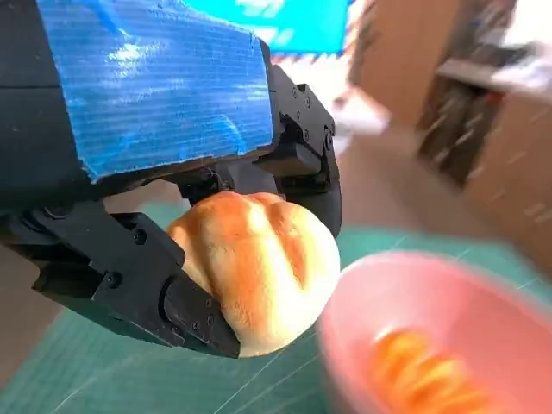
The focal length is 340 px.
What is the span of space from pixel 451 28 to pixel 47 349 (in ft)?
10.582

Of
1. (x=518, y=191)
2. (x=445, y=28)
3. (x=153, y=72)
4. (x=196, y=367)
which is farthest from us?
(x=445, y=28)

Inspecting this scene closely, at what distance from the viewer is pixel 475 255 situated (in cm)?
53.3

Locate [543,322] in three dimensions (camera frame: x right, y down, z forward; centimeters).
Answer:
(20.7, 8.7, 25.8)

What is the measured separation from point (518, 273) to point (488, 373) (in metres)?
0.305

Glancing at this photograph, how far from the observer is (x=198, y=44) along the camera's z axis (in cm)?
6.8

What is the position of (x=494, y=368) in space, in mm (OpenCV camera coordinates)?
(179, 130, 273)

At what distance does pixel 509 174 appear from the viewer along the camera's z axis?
196.1 centimetres

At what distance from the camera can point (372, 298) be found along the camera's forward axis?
1.010 ft

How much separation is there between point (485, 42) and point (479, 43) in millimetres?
42

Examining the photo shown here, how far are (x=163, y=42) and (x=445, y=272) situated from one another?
1.046ft

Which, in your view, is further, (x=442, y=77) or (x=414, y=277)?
(x=442, y=77)

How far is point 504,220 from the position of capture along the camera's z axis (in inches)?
77.33

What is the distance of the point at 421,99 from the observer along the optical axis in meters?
2.912

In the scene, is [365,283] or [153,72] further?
[365,283]

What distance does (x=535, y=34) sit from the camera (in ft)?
7.539

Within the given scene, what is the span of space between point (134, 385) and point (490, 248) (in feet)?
1.839

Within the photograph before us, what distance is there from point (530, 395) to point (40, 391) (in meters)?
0.365

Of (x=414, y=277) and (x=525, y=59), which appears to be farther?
(x=525, y=59)

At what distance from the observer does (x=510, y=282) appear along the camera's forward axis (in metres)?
0.482

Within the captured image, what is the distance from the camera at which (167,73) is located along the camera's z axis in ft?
0.207

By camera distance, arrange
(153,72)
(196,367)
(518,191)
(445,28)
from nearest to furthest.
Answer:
1. (153,72)
2. (196,367)
3. (518,191)
4. (445,28)

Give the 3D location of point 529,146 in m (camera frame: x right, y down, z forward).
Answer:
(1.412, -0.350, 1.859)
